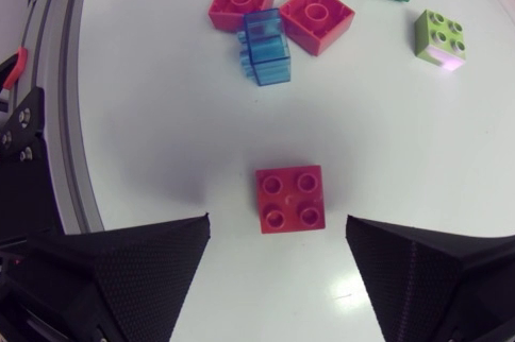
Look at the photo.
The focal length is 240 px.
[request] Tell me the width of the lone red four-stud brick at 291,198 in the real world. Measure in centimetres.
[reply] 3.2 centimetres.
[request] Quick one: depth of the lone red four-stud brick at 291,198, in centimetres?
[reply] 11.5 centimetres.
